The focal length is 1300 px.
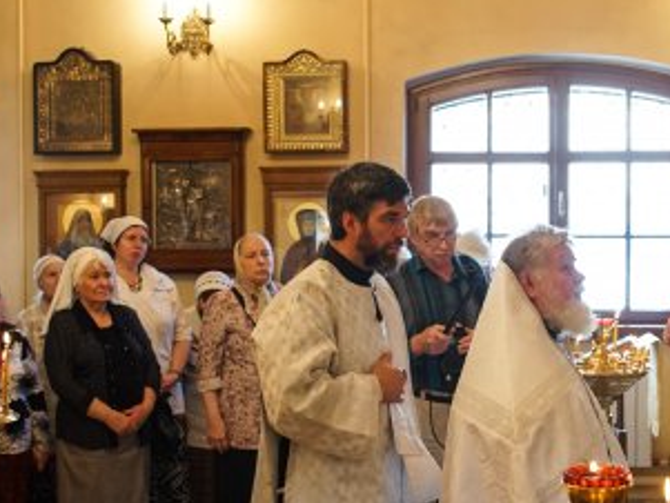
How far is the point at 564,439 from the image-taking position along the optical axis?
2982mm

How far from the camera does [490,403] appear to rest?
3.03 meters

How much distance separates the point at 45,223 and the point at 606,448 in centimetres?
623

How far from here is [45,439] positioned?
6052 millimetres

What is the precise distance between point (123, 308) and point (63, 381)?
1.47ft

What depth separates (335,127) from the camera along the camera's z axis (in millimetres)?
8399

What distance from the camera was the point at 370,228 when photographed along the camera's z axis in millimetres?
3584

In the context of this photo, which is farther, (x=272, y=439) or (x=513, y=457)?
(x=272, y=439)

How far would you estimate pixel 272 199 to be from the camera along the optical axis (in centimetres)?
849

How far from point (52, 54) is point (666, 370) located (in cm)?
451

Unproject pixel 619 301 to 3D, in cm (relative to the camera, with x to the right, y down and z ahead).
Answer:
(189, 33, 854)

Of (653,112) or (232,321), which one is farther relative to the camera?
(653,112)

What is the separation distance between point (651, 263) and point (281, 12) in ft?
9.59

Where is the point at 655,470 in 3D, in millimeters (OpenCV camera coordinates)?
(1999, 1369, 7982)

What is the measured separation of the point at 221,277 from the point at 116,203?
2353mm

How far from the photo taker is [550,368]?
9.97 feet

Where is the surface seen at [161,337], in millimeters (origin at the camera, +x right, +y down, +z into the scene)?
(-882, 439, 6750)

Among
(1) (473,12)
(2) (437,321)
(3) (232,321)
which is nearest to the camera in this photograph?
(2) (437,321)

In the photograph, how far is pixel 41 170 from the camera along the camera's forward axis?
8.78 m

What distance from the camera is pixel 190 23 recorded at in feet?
28.1

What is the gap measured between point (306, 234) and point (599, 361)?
142 inches

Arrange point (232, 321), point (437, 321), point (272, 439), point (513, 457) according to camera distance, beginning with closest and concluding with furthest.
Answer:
point (513, 457)
point (272, 439)
point (437, 321)
point (232, 321)

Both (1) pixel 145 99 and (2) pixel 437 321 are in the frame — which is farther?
(1) pixel 145 99
